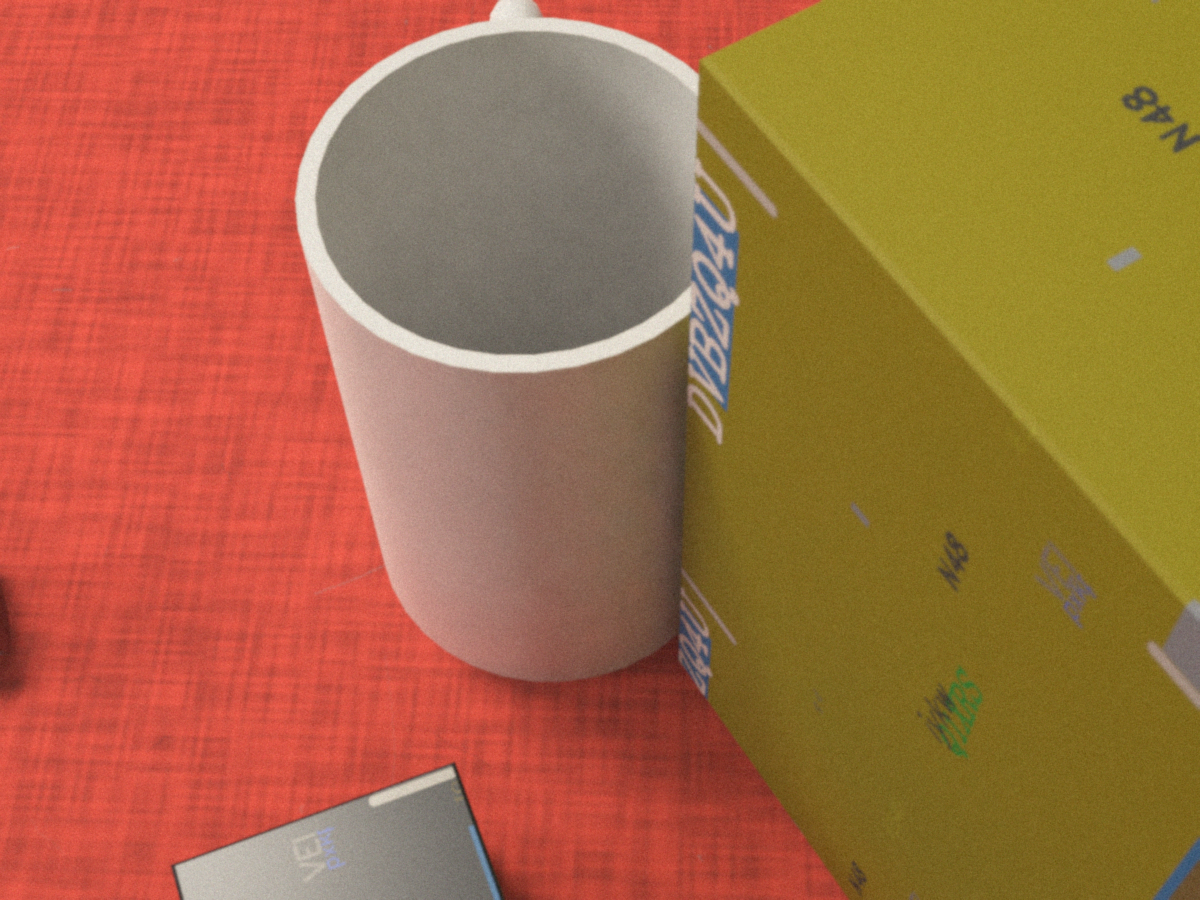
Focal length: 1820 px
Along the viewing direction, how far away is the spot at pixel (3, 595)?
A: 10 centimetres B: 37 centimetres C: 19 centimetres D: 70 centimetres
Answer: B: 37 centimetres
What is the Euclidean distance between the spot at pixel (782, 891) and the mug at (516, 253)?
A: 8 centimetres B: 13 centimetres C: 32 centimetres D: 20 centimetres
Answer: B: 13 centimetres
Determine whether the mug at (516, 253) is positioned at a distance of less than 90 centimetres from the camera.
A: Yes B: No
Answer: A: Yes
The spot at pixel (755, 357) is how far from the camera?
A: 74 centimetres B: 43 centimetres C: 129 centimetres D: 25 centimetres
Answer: D: 25 centimetres
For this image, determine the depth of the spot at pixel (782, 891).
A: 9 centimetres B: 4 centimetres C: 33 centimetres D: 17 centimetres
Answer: C: 33 centimetres
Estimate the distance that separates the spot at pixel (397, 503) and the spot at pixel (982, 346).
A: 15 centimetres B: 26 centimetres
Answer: A: 15 centimetres
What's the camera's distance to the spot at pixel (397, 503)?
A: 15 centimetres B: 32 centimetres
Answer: B: 32 centimetres
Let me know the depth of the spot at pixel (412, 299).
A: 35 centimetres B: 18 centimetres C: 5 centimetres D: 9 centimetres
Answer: A: 35 centimetres
